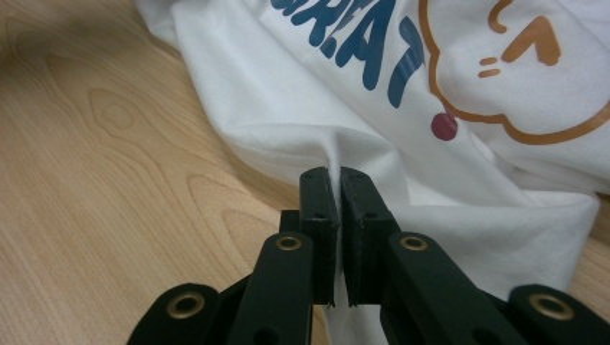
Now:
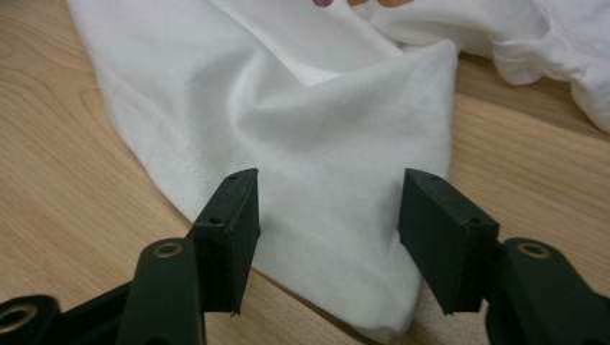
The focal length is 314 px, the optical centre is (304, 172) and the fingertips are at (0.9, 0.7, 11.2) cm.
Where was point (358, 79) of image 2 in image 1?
[480, 218]
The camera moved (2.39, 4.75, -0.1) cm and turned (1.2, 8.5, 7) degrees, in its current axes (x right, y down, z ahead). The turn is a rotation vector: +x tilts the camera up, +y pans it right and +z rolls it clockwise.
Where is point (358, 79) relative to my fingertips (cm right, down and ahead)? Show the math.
Match in image 1: (480, 218)
Lens distortion: small
With the camera's turn undone = (480, 218) rotated by (-1.2, -8.5, -7) degrees = (428, 204)
Parallax in y = 204 − 79 = 125 px
Pixels from centre = 204 − 172 = 32 px
Depth = (focal length × move down − pixels from centre × move ahead) ÷ parallax = (314 × 4.75 − 32 × (-0.1)) ÷ 125 = (1491.5 − (-3.2)) ÷ 125 = 1494.7 ÷ 125 = 12.0 cm
Right of the camera = (x − centre x) × depth ÷ focal length = (358 − 304) × 12.0 ÷ 314 = 2.1 cm
Down from the camera = (y − centre y) × depth ÷ focal length = (79 − 172) × 12.0 ÷ 314 = -3.6 cm
Offset = (right, down, depth) − fingertips = (2.1, -3.6, 12.0) − (0.9, 0.7, 11.2) = (1.2, -4.3, 0.8) cm
Is that point where the fingertips would close? no
